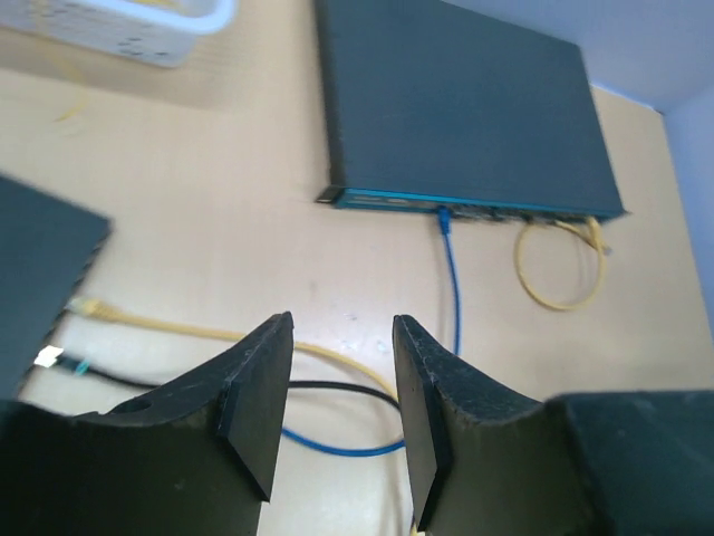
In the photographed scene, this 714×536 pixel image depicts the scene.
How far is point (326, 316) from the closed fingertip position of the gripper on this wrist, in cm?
29.0

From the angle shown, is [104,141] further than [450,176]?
No

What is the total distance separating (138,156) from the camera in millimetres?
400

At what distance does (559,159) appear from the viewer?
0.59 m

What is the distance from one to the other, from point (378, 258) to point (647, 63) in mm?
617

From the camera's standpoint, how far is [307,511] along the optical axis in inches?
15.06

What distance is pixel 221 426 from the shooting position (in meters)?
0.07

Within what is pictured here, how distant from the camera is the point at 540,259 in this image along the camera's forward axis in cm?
58.8

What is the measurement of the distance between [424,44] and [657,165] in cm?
52.5

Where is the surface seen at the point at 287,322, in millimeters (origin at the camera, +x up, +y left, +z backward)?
(-15, 23, -136)

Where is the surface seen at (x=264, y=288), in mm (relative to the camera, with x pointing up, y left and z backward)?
(-14, 91, -418)

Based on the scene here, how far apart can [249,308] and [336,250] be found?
0.11 meters

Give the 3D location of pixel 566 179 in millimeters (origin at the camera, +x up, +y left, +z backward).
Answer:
(129, -279, -588)

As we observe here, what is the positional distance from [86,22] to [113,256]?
7.53 inches

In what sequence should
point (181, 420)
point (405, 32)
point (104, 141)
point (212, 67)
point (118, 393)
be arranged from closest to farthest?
point (181, 420) < point (118, 393) < point (104, 141) < point (212, 67) < point (405, 32)

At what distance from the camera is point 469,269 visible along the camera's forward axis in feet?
1.74

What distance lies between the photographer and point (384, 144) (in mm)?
470

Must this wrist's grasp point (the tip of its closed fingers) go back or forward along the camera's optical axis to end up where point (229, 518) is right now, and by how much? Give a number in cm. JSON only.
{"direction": "back", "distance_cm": 7.0}

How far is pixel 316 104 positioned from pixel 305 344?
0.897 ft

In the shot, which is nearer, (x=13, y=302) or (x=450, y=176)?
(x=13, y=302)

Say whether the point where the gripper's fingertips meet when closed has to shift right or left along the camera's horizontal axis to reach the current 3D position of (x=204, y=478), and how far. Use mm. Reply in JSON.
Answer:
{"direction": "left", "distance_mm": 18}

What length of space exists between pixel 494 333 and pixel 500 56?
37.7 cm

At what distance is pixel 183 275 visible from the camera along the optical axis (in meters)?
0.39

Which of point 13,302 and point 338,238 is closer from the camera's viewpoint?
point 13,302

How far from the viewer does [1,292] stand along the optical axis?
1.014 ft

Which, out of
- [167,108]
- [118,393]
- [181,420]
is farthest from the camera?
[167,108]

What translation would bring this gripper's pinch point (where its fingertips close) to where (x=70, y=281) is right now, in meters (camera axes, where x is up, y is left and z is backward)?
(0.010, 0.215, -0.180)
